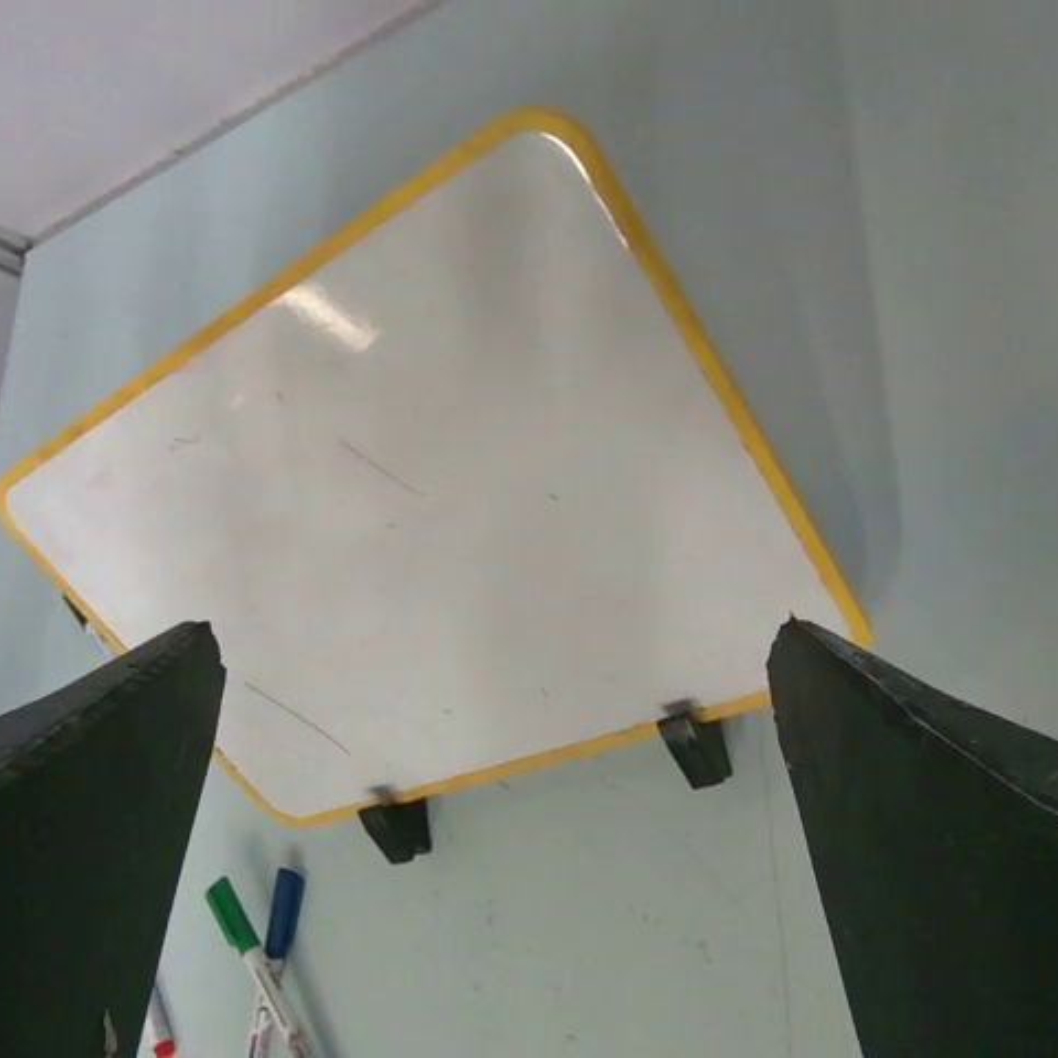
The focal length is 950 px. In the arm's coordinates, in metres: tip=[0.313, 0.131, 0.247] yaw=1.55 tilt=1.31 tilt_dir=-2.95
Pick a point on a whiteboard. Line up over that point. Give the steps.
Whiteboard: at (435, 479)
Going straight down, the gripper lands at: (909, 768)
Offset right in the picture ≈ -0.118 m
Offset up in the picture ≈ 0.098 m
Picture right, in the arm's axes = (cos(yaw), sin(yaw)) = (cos(1.55), sin(1.55)) = (0.021, 1.000)
Picture up, in the arm's axes = (-sin(yaw), cos(yaw)) = (-1.000, 0.021)
Move = offset right × picture right + offset up × picture up = -0.118 × (0.021, 1.000) + 0.098 × (-1.000, 0.021) = (-0.100, -0.116) m
Target = tip + move = (0.313, 0.131) + (-0.100, -0.116) = (0.213, 0.015) m
Distance to move = √((-0.100)² + (-0.116)²) = 0.153 m
Lined up already (within 0.02 m)? 0.153 ≥ 0.02, so no
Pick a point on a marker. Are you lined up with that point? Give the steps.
Marker: at (228, 913)
Going straight down, the gripper lands at: (909, 768)
Offset right in the picture ≈ -0.326 m
Offset up in the picture ≈ -0.054 m
Picture right, in the arm's axes = (cos(yaw), sin(yaw)) = (cos(1.55), sin(1.55)) = (0.021, 1.000)
Picture up, in the arm's axes = (-sin(yaw), cos(yaw)) = (-1.000, 0.021)
Move = offset right × picture right + offset up × picture up = -0.326 × (0.021, 1.000) + (-0.054) × (-1.000, 0.021) = (0.047, -0.327) m
Target = tip + move = (0.313, 0.131) + (0.047, -0.327) = (0.360, -0.196) m
Distance to move = √(0.047² + (-0.327)²) = 0.330 m
Lined up (within 0.02 m)? 0.330 ≥ 0.02, so no
